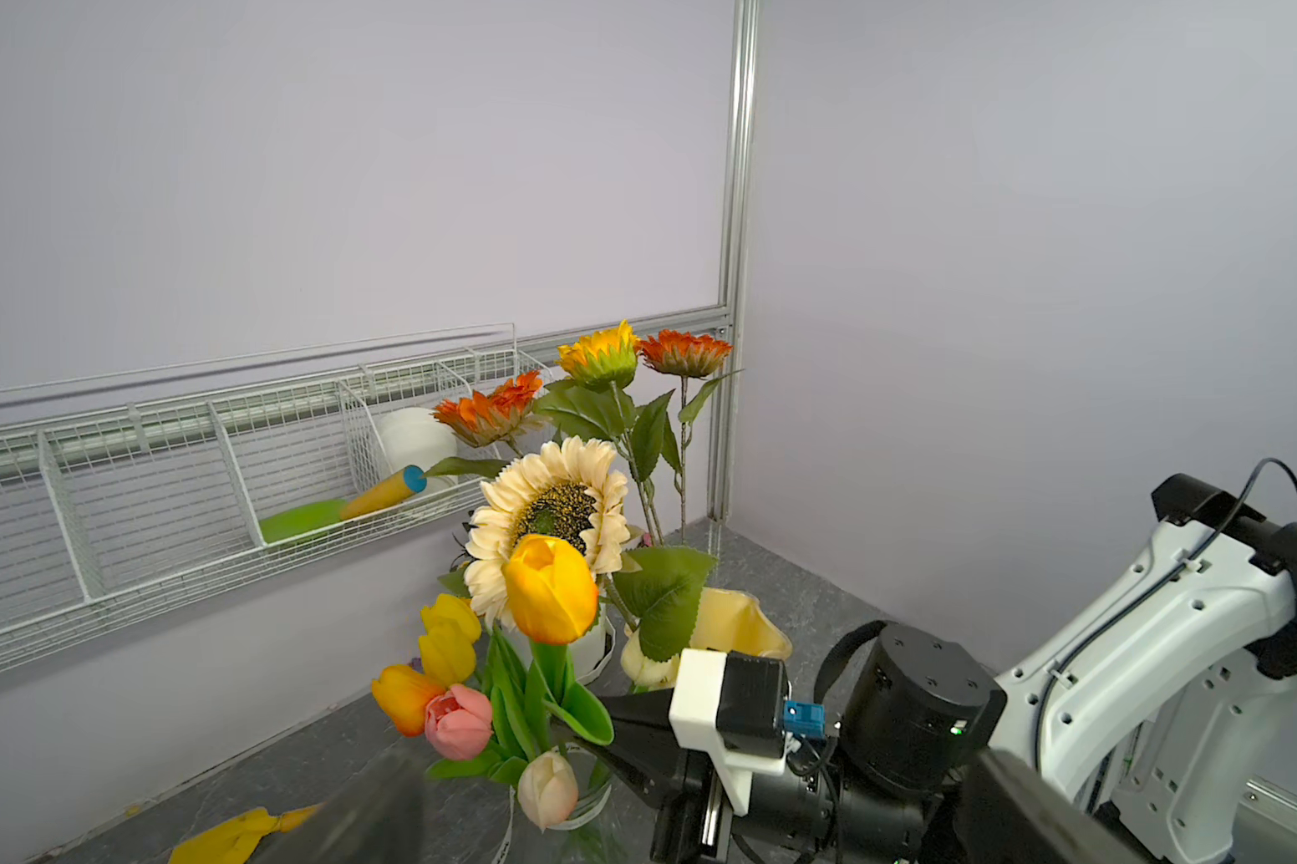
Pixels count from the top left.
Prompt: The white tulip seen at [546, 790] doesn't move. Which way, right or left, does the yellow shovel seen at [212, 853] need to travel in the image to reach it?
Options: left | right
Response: right

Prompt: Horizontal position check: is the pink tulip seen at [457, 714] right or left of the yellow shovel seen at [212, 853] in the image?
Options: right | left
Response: right

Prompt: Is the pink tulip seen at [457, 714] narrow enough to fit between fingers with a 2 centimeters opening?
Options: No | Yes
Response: No

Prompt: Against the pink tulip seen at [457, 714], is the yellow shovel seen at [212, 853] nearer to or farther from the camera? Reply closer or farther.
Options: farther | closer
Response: farther

